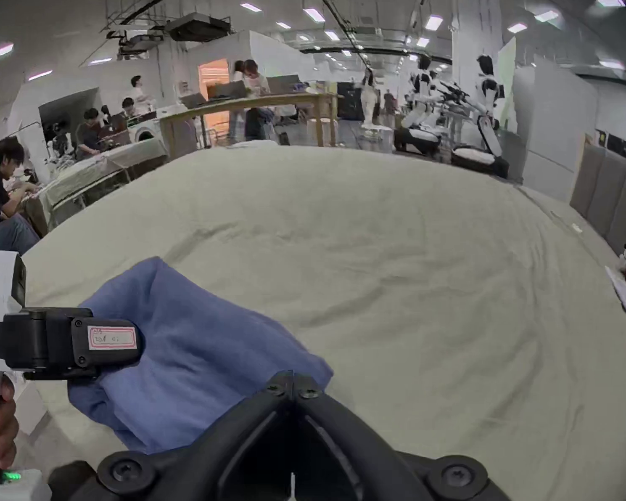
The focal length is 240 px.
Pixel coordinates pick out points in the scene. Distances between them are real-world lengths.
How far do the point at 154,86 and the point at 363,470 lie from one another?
829.9 centimetres

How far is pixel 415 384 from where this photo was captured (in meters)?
0.189

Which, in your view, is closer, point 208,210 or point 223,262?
point 223,262

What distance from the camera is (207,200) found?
0.532 metres

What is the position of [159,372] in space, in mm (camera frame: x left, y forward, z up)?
(105, 126, -82)

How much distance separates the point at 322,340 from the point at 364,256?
0.158 metres

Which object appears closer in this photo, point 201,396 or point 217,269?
point 201,396

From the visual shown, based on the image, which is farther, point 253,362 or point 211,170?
point 211,170

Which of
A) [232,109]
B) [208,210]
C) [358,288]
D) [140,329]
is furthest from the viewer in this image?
[232,109]

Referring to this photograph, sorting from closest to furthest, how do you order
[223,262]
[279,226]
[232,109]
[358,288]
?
[358,288] < [223,262] < [279,226] < [232,109]

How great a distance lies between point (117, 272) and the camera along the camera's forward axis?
1.015ft

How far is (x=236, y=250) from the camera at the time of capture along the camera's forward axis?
0.362 m

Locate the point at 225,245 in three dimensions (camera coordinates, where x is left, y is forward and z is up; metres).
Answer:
(0.141, 0.373, 0.010)

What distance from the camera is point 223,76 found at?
550.4cm

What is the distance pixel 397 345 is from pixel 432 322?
5.8 cm

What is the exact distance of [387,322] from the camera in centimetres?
25.1

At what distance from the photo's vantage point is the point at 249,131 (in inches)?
94.27

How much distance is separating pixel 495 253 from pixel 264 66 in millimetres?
7763

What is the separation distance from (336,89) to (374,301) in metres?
7.863

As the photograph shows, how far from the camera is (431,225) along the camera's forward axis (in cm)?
43.3

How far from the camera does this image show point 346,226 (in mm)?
422

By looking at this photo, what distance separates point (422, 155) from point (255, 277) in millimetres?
3586

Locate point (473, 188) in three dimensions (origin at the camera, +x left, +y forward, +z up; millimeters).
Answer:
(-517, 652, 206)
